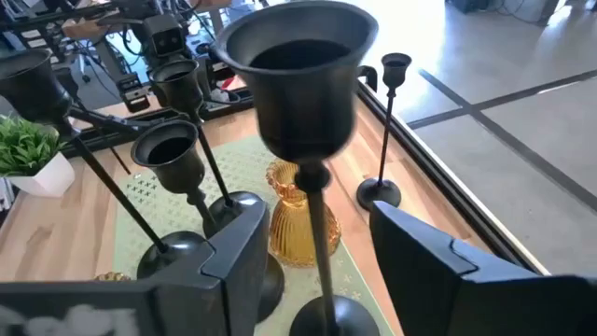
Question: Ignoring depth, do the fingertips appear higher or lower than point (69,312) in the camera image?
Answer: The fingertips are higher in the camera image.

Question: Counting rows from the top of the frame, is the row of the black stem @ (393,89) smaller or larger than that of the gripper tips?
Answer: The row number is smaller for the black stem @ (393,89).

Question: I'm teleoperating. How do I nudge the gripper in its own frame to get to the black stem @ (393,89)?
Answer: The TCP reaches the black stem @ (393,89) after a tool-frame translation of 9.5cm right, 1.7cm up and 24.9cm forward.

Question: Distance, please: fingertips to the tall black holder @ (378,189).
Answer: Straight-line range from the fingertips to the tall black holder @ (378,189): 38.6cm.

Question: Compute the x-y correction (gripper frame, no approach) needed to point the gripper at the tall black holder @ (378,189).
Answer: The alignment correction needed for the tall black holder @ (378,189) in the end effector's frame is 11.5cm right and 14.7cm down.

